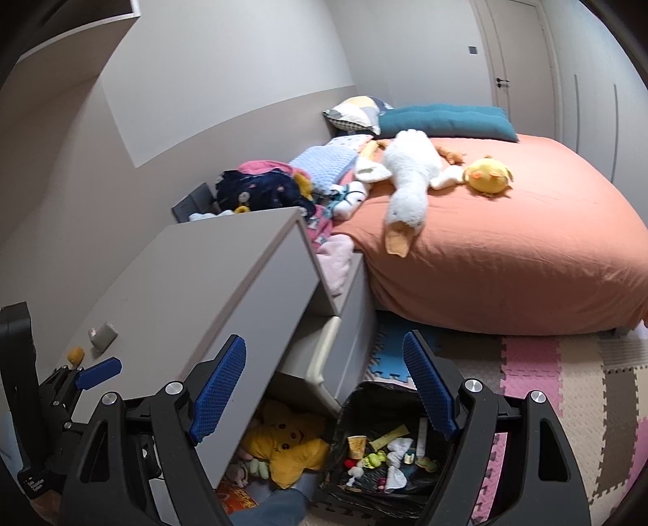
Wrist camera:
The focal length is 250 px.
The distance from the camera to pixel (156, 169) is 59.1 cm.
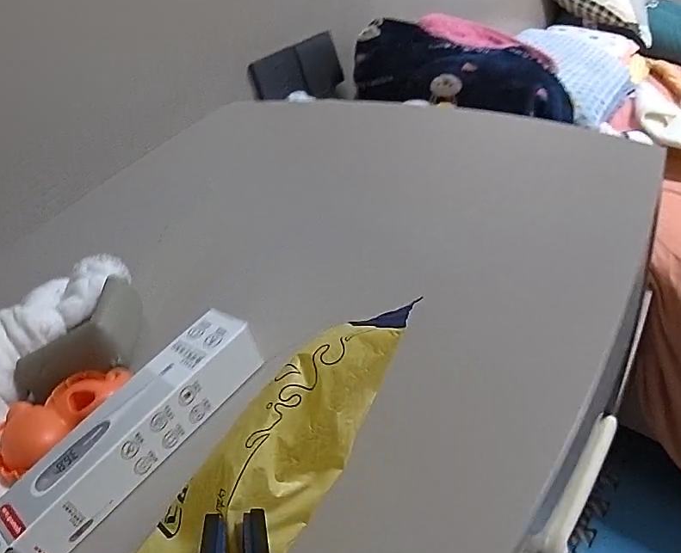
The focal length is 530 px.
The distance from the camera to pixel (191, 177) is 46.6 cm.
